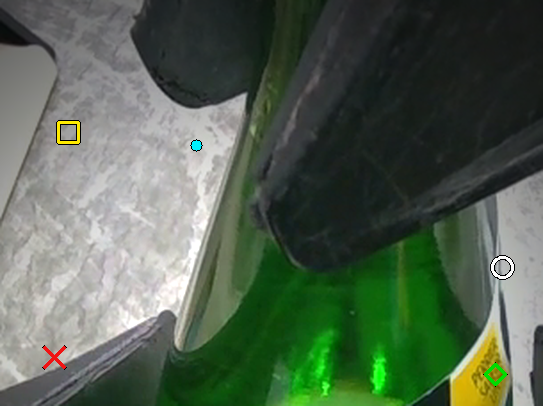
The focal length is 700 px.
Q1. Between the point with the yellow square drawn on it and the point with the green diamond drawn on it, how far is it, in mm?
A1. about 482 millimeters

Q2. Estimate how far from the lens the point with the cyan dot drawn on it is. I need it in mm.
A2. about 542 millimeters

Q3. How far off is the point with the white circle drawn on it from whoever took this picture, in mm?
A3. about 505 millimeters

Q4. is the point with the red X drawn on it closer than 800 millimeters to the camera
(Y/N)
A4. Y

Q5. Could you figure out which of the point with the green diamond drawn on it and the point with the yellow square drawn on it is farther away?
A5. the point with the yellow square drawn on it

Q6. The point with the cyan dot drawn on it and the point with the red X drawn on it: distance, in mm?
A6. about 189 millimeters

